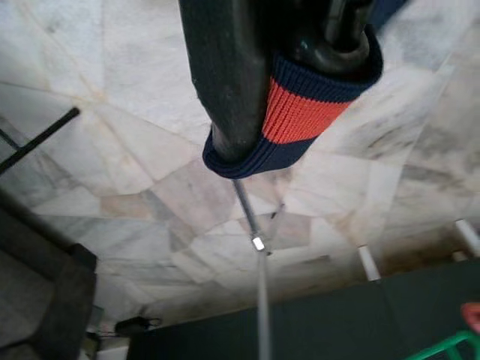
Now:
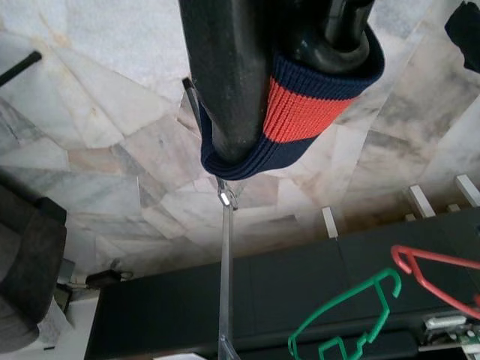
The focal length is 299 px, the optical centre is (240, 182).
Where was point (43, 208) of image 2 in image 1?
[75, 255]
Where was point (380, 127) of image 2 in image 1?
[416, 161]
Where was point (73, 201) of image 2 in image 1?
[104, 247]
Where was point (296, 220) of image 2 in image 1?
[331, 261]
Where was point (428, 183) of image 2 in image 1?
[475, 217]
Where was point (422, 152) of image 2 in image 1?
[466, 184]
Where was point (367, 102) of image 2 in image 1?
[401, 135]
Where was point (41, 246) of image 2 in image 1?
[72, 294]
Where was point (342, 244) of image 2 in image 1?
[386, 288]
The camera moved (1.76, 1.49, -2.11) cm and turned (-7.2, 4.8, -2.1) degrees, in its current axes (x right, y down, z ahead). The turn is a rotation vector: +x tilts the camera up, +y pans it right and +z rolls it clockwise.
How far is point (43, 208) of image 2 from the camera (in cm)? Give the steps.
In image 1: (75, 255)
Lens distortion: small
Corrected for the turn = (75, 255) rotated by (7.2, -4.8, 2.1) degrees = (43, 212)
Disparity in y = 212 - 208 = 4 px, too small to triangulate
Depth by eye: about 115.7 cm
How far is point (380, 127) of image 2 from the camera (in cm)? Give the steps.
In image 1: (416, 161)
Lens distortion: small
Corrected for the turn = (416, 161) rotated by (7.2, -4.8, 2.1) degrees = (387, 130)
Disparity in x = 387 - 380 = 7 px, too small to triangulate
Depth by eye: about 101.7 cm
